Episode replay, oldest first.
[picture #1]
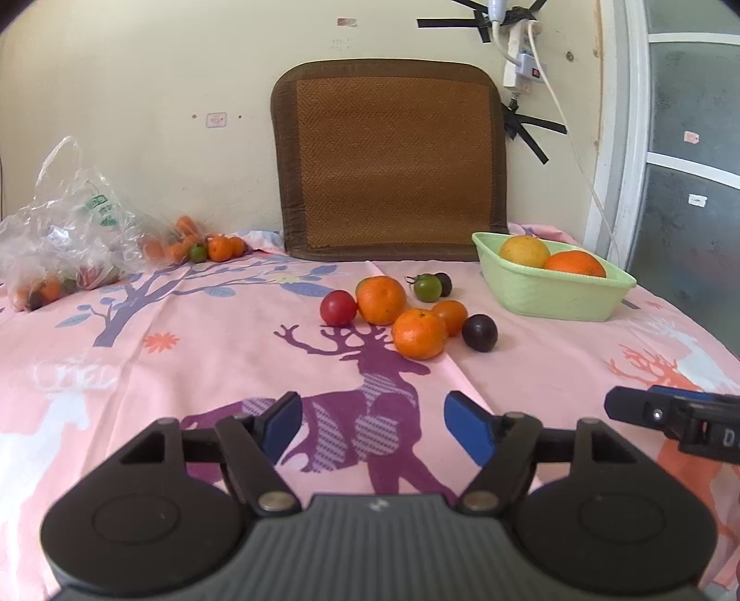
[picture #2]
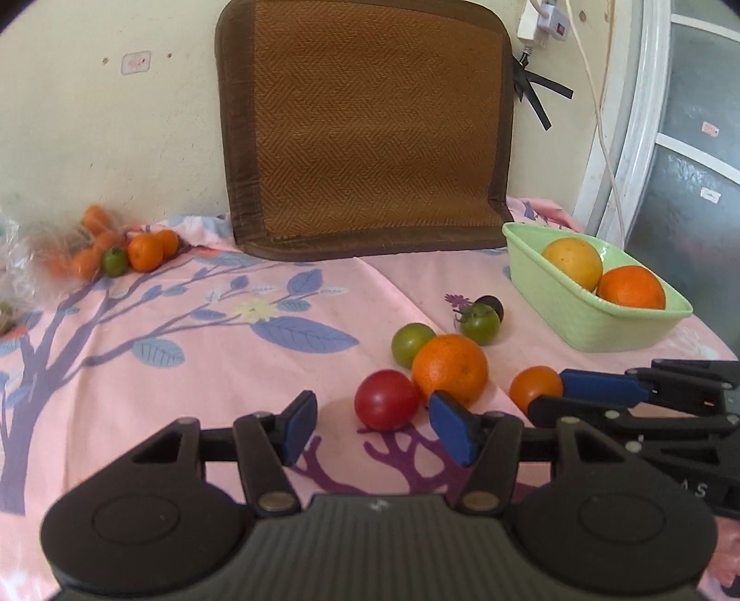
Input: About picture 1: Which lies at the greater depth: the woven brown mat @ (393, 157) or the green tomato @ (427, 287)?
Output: The woven brown mat
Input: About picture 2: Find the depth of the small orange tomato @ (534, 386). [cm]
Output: 17.4 cm
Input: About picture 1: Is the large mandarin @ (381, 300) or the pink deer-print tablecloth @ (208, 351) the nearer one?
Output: The pink deer-print tablecloth
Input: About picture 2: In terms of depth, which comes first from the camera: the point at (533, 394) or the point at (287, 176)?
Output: The point at (533, 394)
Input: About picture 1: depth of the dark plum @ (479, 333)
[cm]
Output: 25.5 cm
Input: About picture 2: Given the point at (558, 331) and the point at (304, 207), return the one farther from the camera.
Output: The point at (304, 207)
